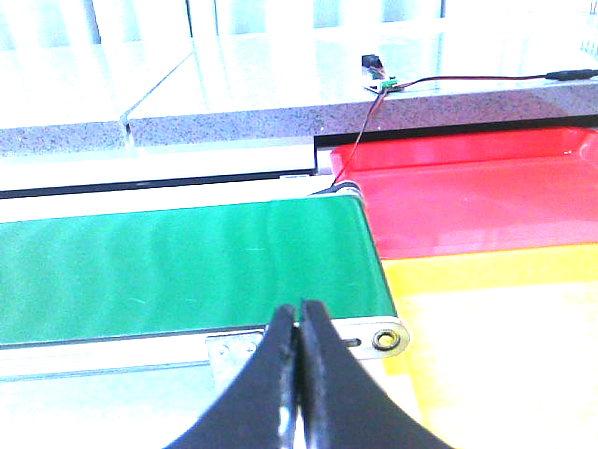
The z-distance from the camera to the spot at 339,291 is 283 mm.
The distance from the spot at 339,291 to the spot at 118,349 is 133 mm.
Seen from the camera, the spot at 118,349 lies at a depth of 264 mm.
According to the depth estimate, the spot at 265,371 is 81 mm from the camera.
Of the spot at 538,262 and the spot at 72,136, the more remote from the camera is the spot at 72,136.
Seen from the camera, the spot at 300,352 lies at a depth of 90 mm.
